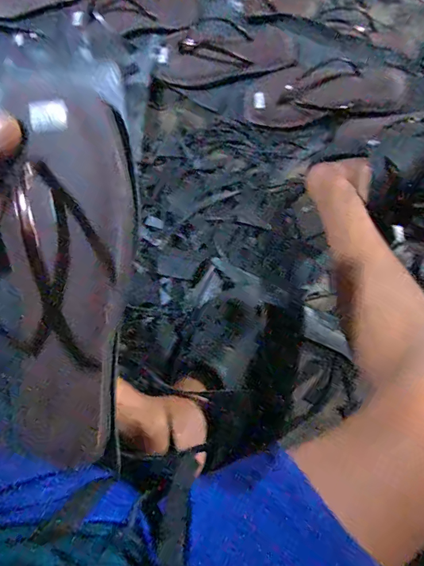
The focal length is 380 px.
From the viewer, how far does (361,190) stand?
52.9cm

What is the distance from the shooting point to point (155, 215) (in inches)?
23.83

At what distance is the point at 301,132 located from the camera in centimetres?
65.0

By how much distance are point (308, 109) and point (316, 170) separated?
0.13 metres

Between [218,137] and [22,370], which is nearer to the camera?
[22,370]

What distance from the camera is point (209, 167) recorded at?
25.42 inches

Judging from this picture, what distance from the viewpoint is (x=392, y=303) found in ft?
1.36

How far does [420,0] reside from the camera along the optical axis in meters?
0.70

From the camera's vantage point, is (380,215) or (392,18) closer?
(380,215)

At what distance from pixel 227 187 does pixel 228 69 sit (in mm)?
200

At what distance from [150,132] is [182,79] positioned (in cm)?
10.7

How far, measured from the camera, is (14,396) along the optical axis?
1.283 feet

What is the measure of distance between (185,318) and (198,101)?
374mm

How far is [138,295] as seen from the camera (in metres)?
0.58

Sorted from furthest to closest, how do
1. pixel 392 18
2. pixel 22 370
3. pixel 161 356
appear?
pixel 392 18 → pixel 161 356 → pixel 22 370

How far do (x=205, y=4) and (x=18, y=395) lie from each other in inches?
26.59

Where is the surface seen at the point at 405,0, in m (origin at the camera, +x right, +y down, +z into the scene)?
(0.360, -0.524, 0.704)

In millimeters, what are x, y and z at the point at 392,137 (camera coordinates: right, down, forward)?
(291, -234, 610)

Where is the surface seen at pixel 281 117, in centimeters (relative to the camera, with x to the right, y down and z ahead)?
(12.0, -28.3, 64.8)

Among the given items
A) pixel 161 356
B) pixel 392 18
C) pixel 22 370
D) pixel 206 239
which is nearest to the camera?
pixel 22 370

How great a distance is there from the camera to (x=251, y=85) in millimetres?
643

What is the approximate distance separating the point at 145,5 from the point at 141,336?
0.58 meters

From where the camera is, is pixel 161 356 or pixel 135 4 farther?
pixel 135 4
